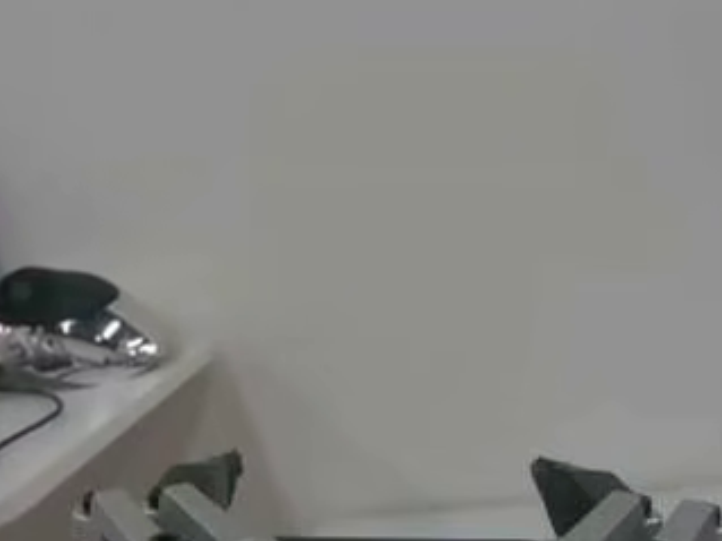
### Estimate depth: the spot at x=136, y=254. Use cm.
About 76.1 cm

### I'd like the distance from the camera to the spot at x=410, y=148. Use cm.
About 69.5 cm

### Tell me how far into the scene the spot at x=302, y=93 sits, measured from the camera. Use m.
About 0.704 m

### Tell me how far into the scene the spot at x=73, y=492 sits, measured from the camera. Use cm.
About 81.8 cm

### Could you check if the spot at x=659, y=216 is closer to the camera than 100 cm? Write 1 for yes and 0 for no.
1

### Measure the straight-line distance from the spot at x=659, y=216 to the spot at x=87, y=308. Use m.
About 0.529 m

